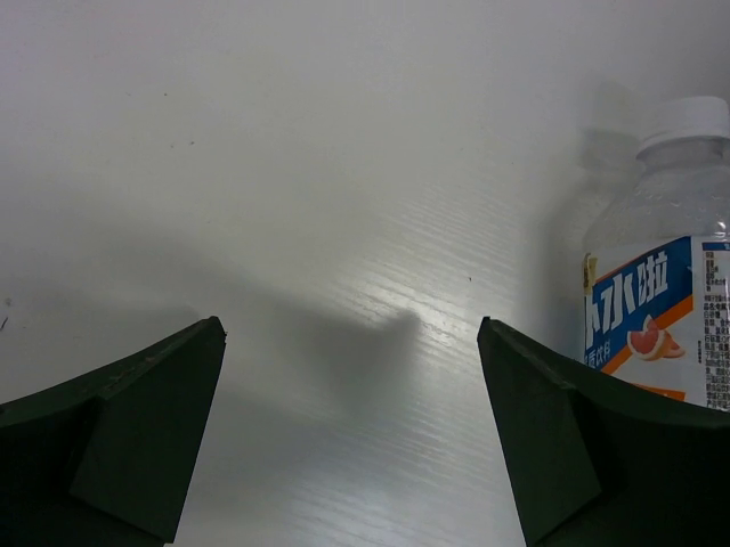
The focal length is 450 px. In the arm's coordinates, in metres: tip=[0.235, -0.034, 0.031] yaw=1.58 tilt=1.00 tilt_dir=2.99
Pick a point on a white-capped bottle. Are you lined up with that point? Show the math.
White-capped bottle: pixel (657, 247)
Spot straight below the gripper: (335, 328)
Gap right in the picture: about 0.104 m
Gap up in the picture: about 0.027 m
Picture right, in the arm's axes = (cos(yaw), sin(yaw)) = (cos(1.58), sin(1.58)) = (-0.009, 1.000)
Picture up, in the arm's axes = (-sin(yaw), cos(yaw)) = (-1.000, -0.009)
Move = gap right * picture right + gap up * picture up = 0.104 * (-0.009, 1.000) + 0.027 * (-1.000, -0.009) = (-0.028, 0.104) m
New position = tip + move = (0.235, -0.034) + (-0.028, 0.104) = (0.207, 0.070) m
Length of the move = sqrt((-0.028)^2 + 0.104^2) = 0.108 m
Lined up (within 0.02 m)? 0.108 >= 0.02, so no
